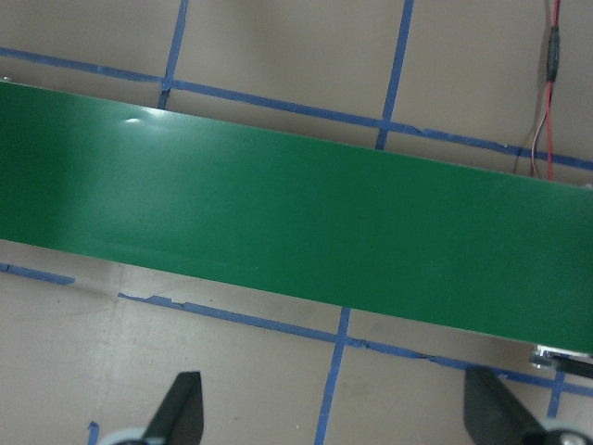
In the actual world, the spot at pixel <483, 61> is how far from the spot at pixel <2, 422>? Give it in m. About 0.674 metres
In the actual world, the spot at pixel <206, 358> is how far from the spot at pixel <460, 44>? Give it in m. About 0.442 metres
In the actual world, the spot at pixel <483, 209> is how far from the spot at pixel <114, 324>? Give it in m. About 0.407 metres
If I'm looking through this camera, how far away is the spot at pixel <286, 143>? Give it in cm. About 40.4 centimetres
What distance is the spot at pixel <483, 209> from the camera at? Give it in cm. About 39.7 centimetres
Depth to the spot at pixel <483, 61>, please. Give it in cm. About 46.4 centimetres
